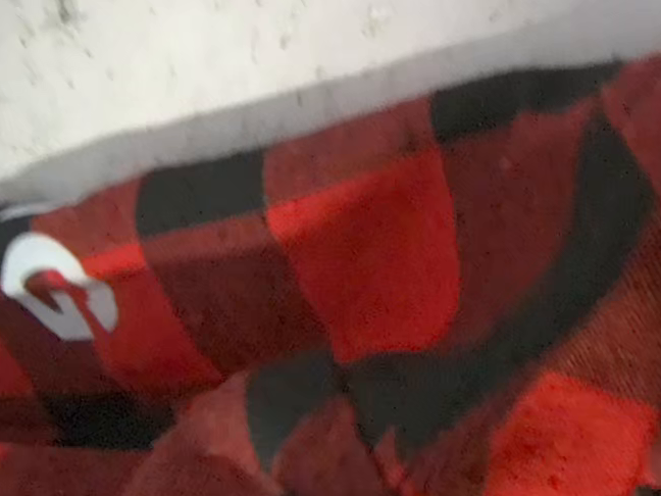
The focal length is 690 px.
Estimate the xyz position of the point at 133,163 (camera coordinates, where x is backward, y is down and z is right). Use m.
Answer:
(-0.172, -0.020, -0.044)

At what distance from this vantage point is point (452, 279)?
111 millimetres

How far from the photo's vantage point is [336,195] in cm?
11.9

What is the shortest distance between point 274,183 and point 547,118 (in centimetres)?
5.2

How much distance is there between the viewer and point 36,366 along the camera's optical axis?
0.678ft

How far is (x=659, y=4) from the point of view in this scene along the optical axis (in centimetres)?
9.1

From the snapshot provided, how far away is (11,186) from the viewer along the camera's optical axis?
0.664 feet

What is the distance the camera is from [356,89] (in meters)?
0.13

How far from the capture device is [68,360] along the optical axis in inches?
7.72

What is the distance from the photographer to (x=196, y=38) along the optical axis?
0.15 m

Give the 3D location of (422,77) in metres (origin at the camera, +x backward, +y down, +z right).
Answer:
(-0.119, -0.029, 0.017)

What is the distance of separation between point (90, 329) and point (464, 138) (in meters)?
0.11

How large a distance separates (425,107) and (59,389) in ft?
0.46

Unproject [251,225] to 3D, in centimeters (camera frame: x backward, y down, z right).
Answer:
(-13.2, -0.5, -1.3)

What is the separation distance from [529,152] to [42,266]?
0.411 feet

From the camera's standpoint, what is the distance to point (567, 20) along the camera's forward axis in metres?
0.10
